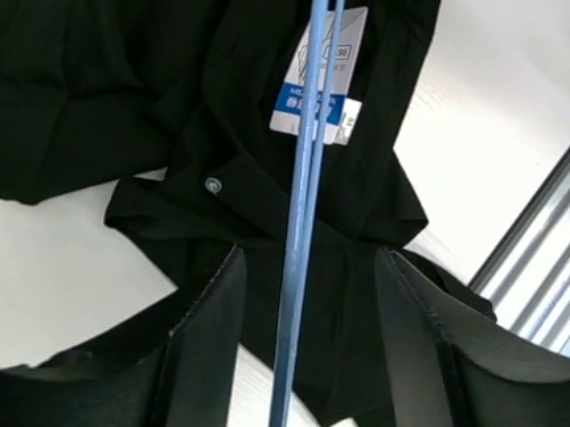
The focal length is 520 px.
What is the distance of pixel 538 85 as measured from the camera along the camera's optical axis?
0.463 meters

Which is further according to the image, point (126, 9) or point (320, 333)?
point (320, 333)

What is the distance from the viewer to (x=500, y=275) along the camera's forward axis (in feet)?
1.434

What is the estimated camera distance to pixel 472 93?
45.2cm

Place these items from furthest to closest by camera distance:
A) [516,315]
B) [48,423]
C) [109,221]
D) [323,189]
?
[516,315] → [323,189] → [109,221] → [48,423]

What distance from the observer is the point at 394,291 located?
0.115 meters

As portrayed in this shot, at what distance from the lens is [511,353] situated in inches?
2.76

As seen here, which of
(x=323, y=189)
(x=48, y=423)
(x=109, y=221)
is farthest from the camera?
(x=323, y=189)

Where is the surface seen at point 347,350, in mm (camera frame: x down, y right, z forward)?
(101, 46, 383)

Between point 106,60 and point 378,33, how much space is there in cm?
19.2

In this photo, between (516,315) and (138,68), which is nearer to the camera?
(138,68)

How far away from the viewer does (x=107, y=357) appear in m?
0.071

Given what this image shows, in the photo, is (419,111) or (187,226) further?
(419,111)

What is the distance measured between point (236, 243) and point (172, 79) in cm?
12.6

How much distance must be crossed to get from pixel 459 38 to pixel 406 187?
6.66 inches

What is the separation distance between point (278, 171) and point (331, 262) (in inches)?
3.27

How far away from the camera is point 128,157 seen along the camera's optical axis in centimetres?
39.3

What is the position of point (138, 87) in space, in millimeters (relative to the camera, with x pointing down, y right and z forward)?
(-92, -107, 380)

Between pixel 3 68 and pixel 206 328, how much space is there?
0.356 metres

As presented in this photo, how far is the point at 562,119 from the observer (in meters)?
0.463

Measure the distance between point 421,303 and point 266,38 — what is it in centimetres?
30.1

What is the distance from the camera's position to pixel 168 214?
0.334 m

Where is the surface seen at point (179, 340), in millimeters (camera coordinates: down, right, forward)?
(19, -16, 81)
